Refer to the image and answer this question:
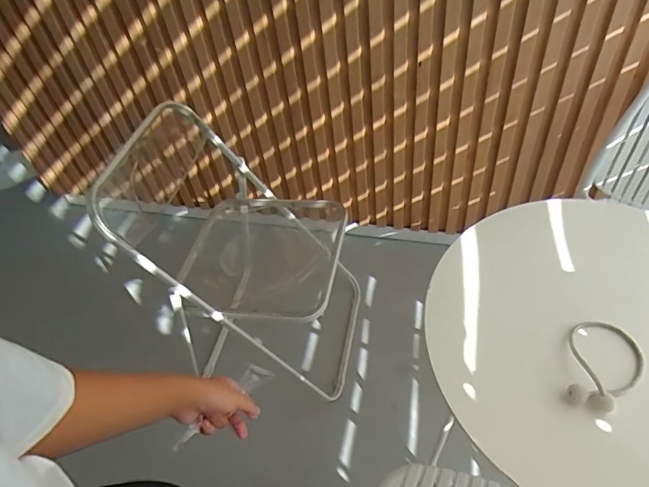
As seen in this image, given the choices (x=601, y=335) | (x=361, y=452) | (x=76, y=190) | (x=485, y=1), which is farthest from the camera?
(x=76, y=190)

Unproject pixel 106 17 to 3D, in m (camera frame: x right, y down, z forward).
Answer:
(-0.534, -0.558, 1.211)

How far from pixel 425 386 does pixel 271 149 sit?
0.860m

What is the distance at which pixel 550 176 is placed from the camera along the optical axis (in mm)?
1342

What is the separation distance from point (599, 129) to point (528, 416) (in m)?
0.920

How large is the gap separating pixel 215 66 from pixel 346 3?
1.271 feet

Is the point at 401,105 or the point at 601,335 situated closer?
the point at 601,335

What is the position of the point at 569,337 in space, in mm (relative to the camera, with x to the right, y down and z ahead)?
(371, 142, 678)

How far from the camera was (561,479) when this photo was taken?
0.565 meters

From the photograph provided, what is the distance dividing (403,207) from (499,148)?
14.83 inches

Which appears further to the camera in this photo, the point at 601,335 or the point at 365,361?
the point at 365,361

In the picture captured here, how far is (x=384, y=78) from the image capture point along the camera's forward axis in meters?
1.293

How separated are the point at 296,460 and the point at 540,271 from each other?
32.34 inches

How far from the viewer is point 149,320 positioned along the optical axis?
1.549 metres

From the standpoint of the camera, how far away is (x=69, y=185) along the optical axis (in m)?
1.670

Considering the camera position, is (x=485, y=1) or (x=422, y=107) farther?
(x=422, y=107)

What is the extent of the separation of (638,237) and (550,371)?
321 millimetres

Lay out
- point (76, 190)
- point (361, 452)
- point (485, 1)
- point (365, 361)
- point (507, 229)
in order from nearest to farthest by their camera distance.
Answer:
point (507, 229)
point (485, 1)
point (361, 452)
point (365, 361)
point (76, 190)

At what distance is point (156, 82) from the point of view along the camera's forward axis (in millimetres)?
1353

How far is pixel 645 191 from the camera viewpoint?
3.719 feet

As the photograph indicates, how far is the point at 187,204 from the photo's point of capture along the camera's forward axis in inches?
67.13

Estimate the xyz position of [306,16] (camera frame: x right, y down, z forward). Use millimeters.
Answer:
(-44, -597, 1244)

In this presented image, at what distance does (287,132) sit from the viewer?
4.789 ft
